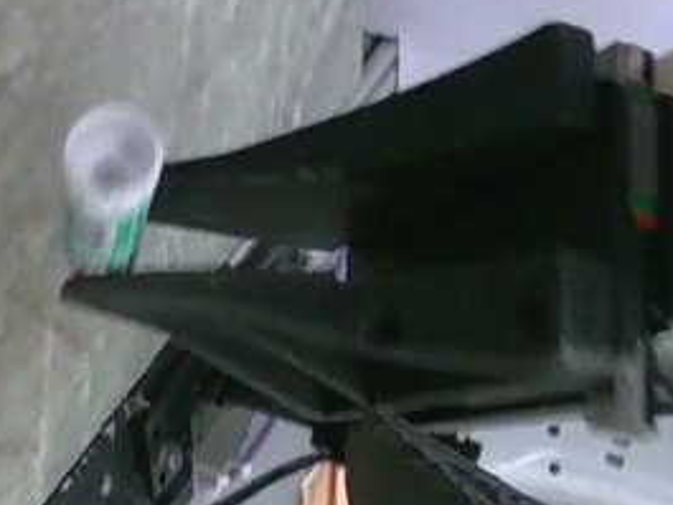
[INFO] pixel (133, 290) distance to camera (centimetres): 26
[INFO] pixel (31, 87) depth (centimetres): 40
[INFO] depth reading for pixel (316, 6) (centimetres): 67
